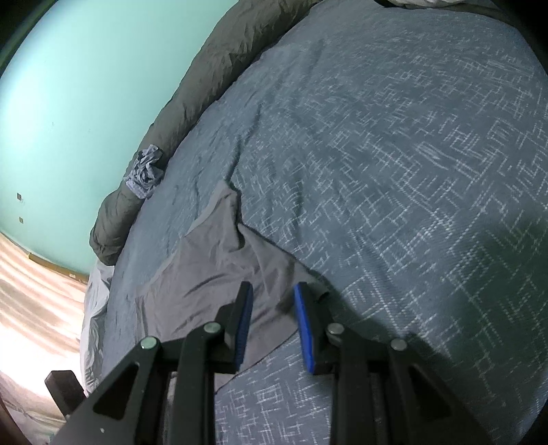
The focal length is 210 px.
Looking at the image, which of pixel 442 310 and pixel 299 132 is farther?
pixel 299 132

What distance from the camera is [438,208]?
8.4 centimetres

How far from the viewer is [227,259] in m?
0.210

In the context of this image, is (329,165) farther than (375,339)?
Yes

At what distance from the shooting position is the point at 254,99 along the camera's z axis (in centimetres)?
38.6

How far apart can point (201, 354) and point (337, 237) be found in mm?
109

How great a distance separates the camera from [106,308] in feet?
2.976

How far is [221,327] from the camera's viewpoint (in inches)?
3.13

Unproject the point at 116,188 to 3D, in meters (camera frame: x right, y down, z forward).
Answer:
(-1.039, -0.304, 1.095)

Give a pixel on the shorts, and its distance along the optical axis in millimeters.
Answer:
(212,267), 226 millimeters

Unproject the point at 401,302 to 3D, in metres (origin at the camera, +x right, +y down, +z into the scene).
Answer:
(0.063, 0.033, 0.085)

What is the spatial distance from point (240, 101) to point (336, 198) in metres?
0.468

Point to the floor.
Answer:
[34, 274]

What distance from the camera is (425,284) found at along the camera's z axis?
0.078 m

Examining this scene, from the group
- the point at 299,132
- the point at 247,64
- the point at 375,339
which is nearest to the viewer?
the point at 375,339

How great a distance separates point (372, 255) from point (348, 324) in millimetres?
41

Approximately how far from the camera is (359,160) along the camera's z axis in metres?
0.144

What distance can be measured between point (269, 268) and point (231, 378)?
0.334 ft

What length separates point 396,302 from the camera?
0.088 metres
